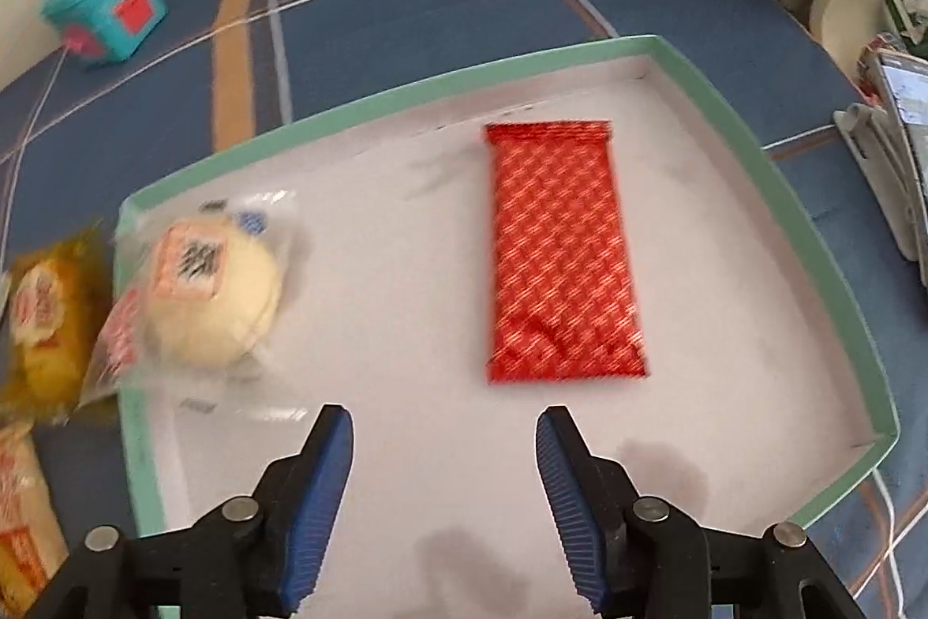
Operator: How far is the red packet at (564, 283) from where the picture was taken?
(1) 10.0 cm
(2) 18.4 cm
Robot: (2) 18.4 cm
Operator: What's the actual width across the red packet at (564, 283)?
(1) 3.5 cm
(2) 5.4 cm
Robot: (2) 5.4 cm
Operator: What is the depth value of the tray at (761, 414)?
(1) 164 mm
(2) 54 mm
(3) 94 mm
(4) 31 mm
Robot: (1) 164 mm
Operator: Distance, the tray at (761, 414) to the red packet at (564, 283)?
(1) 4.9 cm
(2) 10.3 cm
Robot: (2) 10.3 cm
